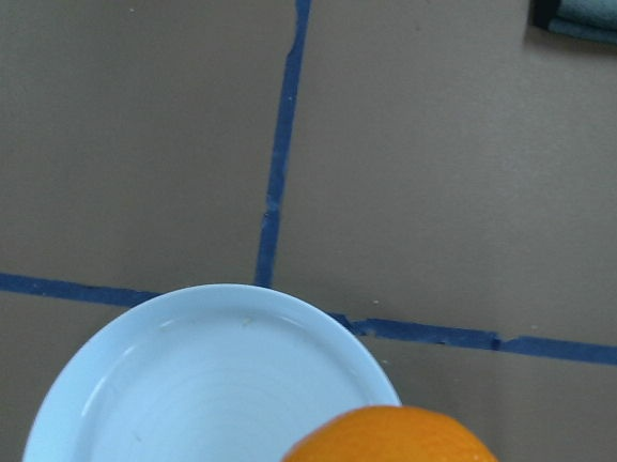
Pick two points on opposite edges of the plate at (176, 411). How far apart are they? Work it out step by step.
Physical span ~ 17.3 cm
Opposite edges: (45, 398), (397, 398)
Span in pixels = 397 - 45 = 352 px
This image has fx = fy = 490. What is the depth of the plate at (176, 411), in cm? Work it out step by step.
Distance = focal length * physical span / span in pixels = 490 * 17.3 / 352 = 24.1 cm
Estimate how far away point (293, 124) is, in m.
0.295
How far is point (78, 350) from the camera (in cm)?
26.9
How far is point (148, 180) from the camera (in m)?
0.291
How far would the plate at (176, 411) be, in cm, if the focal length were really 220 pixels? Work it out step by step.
Distance = focal length * physical span / span in pixels = 220 * 17.3 / 352 = 10.8 cm
